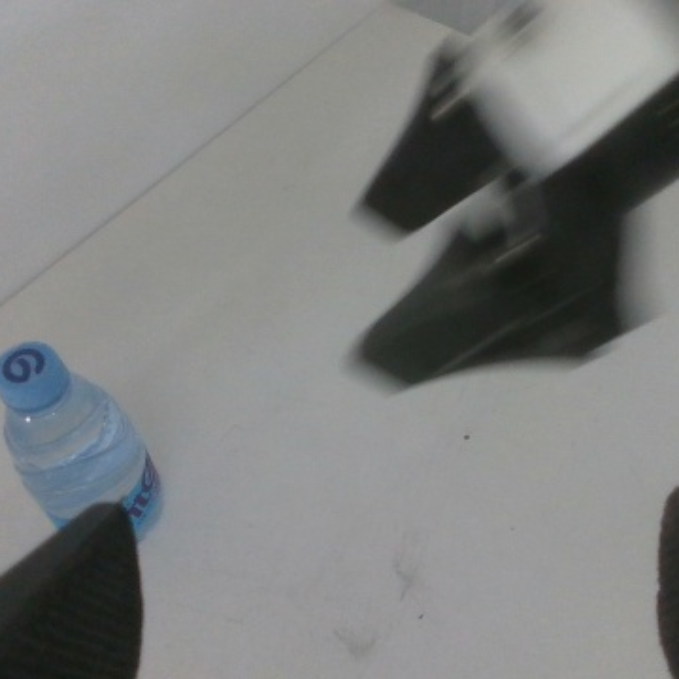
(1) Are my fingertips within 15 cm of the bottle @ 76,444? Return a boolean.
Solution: false
